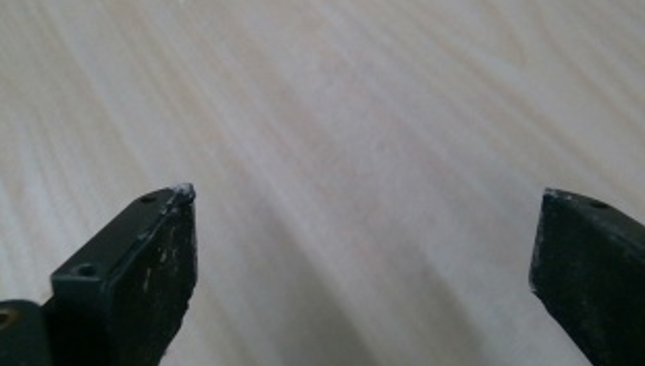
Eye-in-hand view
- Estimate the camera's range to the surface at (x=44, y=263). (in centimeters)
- Somewhere near 14.1cm.
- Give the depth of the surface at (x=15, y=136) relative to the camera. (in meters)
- 0.158m or so.
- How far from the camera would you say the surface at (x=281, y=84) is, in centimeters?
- I'd estimate 16.4cm.
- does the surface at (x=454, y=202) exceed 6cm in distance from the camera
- yes
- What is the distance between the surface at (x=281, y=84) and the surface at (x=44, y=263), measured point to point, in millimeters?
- roughly 97mm
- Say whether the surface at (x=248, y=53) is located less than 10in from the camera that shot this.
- yes
